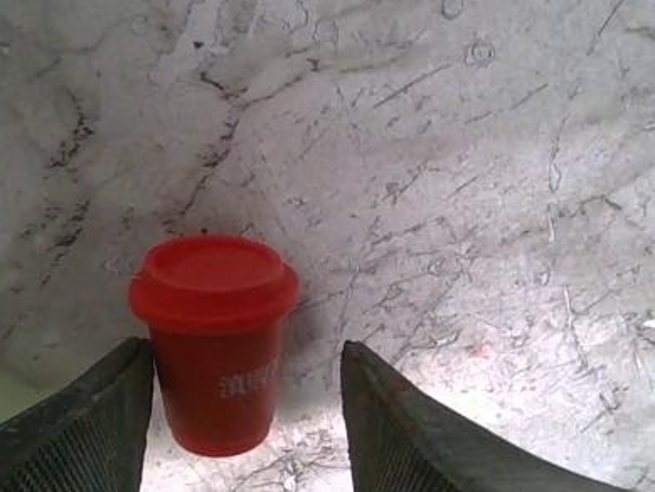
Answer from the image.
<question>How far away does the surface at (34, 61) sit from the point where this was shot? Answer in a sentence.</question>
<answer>It's roughly 14.7 cm from the lens.</answer>
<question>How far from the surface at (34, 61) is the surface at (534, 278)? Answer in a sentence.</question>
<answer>That's roughly 13.0 cm.</answer>
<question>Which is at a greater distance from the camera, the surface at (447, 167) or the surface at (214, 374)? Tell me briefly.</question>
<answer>The surface at (447, 167), I'd say.</answer>
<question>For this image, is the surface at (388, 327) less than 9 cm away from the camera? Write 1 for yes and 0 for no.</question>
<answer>0</answer>
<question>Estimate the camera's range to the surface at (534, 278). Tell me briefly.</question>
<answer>Approximately 16.8 cm.</answer>
